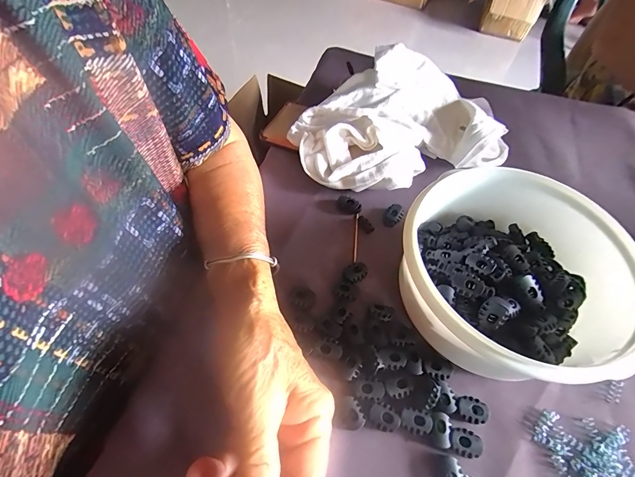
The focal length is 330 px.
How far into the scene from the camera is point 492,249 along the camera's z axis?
0.887ft

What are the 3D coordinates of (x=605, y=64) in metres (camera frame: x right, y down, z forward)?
(0.402, -0.244, 0.459)

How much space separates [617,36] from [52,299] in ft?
2.057

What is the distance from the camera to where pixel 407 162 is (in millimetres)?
338

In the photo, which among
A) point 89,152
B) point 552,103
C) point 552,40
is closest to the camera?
point 89,152

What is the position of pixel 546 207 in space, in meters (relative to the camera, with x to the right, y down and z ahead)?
(0.192, -0.026, 0.276)

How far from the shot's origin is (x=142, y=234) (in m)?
0.245

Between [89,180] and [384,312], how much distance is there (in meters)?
0.227

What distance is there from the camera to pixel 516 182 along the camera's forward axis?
27.5 centimetres

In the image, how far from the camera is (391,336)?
262 mm

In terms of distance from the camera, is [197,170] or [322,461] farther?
[197,170]

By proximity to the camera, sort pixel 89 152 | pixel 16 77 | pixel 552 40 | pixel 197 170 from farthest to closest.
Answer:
pixel 552 40, pixel 197 170, pixel 89 152, pixel 16 77

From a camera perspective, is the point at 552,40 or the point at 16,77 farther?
the point at 552,40

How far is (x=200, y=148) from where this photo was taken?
0.287m

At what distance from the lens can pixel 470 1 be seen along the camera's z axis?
1.640 meters

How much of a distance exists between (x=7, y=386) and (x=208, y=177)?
0.613ft

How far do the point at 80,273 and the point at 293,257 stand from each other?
0.159 m

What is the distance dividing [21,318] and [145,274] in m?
0.079

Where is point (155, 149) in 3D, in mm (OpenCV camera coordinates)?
(-129, -70, 260)

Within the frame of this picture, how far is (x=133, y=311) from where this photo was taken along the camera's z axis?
9.66 inches

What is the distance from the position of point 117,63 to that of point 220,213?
117mm

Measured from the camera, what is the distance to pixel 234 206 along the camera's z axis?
0.886 feet

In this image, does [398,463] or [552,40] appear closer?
[398,463]
